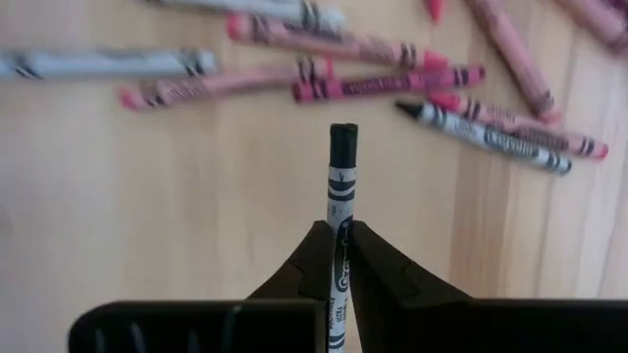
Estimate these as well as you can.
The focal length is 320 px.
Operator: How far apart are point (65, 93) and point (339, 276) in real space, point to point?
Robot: approx. 12.4 cm
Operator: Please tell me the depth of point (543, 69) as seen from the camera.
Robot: approx. 14.3 cm
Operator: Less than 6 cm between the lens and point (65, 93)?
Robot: no
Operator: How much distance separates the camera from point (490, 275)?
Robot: approx. 15.8 cm
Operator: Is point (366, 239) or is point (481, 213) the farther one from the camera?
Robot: point (481, 213)
